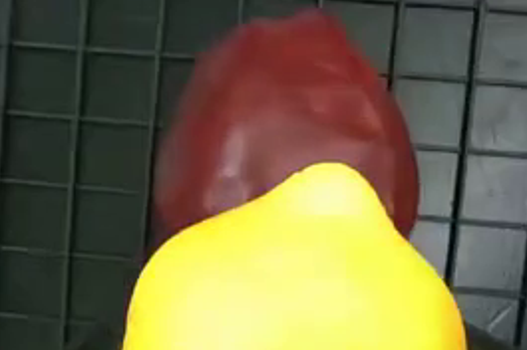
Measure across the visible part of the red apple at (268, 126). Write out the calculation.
Real size ~ 6.5 cm
Edges: (169, 130), (403, 121)
Size in pixels = sqrt((403 - 169)**2 + (130 - 121)**2) = 234 px
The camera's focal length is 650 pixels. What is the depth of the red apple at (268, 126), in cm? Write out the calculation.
Distance = focal length * real size / size in pixels = 650 * 6.5 / 234 = 18.1 cm
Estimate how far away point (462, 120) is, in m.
0.235
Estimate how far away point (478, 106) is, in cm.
23.4
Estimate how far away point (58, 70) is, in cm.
24.1
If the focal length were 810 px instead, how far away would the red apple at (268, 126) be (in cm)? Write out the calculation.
Distance = focal length * real size / size in pixels = 810 * 6.5 / 234 = 22.5 cm
